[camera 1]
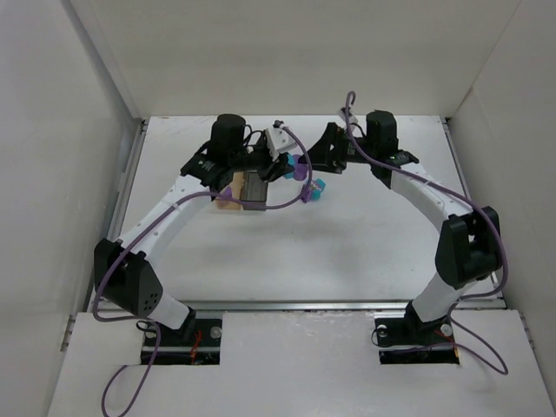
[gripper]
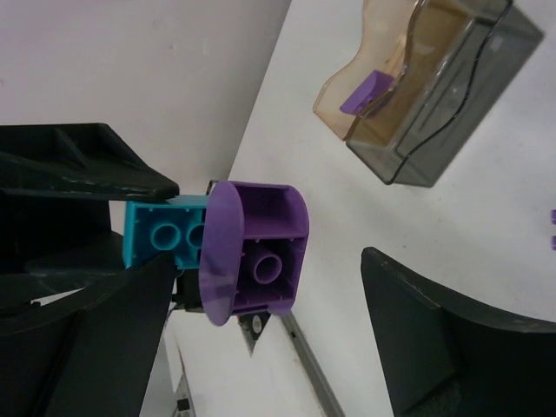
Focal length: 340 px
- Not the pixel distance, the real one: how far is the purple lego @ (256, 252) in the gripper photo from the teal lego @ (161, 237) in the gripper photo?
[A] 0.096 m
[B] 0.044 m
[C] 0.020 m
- B
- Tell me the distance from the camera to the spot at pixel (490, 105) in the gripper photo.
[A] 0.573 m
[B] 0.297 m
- B
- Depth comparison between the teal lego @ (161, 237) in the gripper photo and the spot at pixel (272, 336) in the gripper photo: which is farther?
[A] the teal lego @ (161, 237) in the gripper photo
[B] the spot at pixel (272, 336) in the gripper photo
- B
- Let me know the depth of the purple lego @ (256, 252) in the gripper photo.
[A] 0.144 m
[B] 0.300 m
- A
